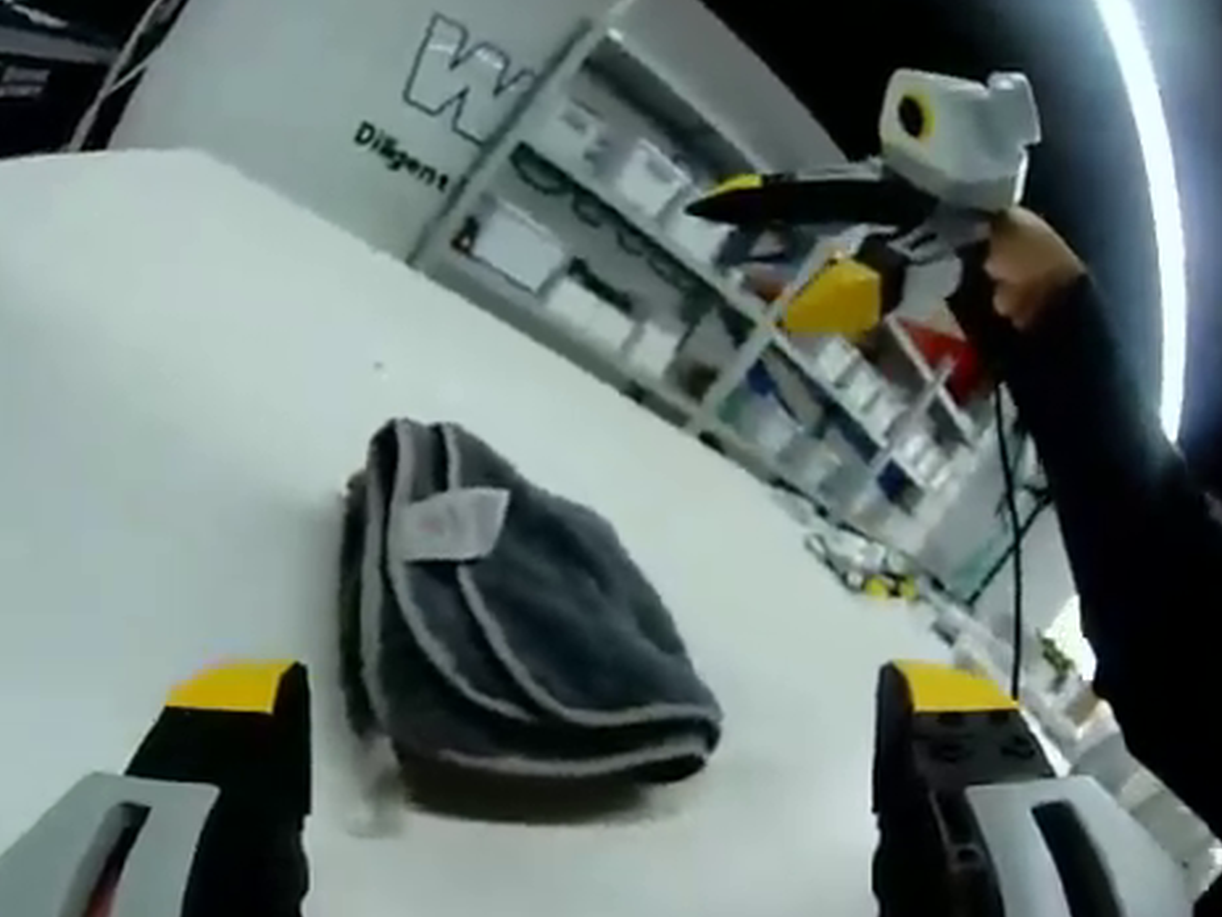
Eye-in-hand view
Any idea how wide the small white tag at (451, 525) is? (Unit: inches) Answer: 1.1 inches or so.
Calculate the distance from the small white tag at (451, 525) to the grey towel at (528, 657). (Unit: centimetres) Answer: They're about 6.3 centimetres apart.
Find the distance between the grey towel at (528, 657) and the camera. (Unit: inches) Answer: The depth is 7.9 inches.
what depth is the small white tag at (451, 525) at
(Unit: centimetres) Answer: Somewhere near 22.5 centimetres.
